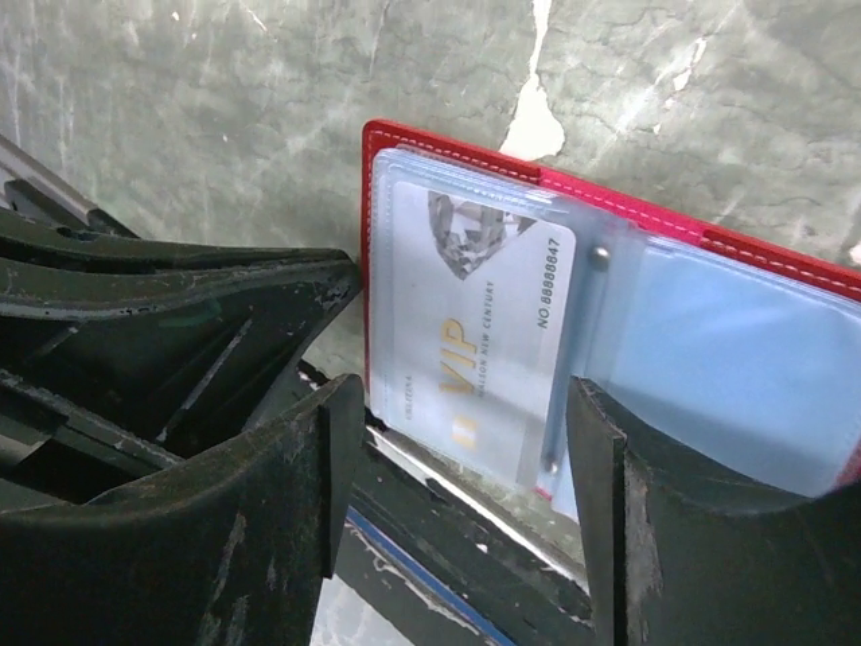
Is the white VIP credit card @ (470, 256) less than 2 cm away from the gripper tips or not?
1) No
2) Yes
1)
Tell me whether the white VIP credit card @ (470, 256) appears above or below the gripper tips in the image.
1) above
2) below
1)
